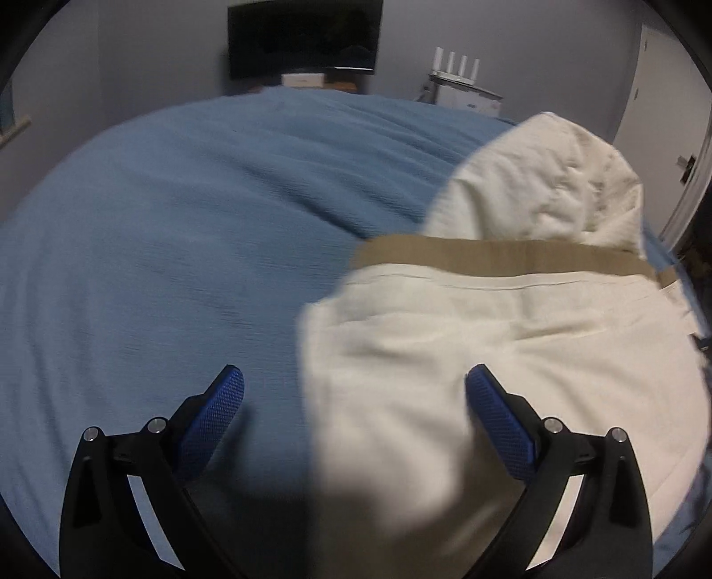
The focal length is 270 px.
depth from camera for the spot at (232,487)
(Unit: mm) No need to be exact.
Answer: 91 mm
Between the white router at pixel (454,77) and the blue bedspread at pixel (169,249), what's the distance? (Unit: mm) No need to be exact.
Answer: 1395 mm
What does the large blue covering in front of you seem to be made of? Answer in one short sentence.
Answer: It seems to be made of soft woven fabric.
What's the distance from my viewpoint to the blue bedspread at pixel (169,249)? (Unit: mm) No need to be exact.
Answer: 163 mm
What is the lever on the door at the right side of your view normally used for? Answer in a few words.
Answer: Opening and closing the door
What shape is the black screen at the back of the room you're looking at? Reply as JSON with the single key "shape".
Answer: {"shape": "rectangular"}
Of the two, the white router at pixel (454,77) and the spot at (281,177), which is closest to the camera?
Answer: the spot at (281,177)
